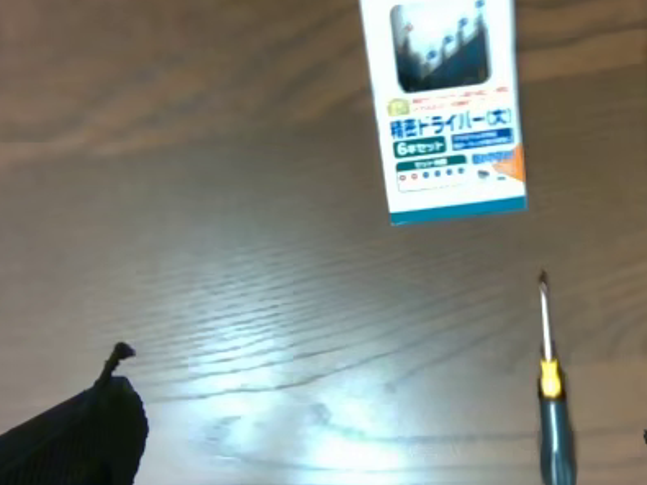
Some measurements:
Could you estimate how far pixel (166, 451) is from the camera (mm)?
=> The depth is 376 millimeters.
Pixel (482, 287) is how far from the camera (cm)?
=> I'd say 31.7 centimeters.
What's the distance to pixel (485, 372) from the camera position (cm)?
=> 33.2 centimeters from the camera.
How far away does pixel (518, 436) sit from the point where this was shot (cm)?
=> It's 34.1 centimeters away.
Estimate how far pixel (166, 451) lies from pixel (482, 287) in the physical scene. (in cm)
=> Around 23.7 centimeters, point to point.
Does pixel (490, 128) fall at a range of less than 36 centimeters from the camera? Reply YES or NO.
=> YES
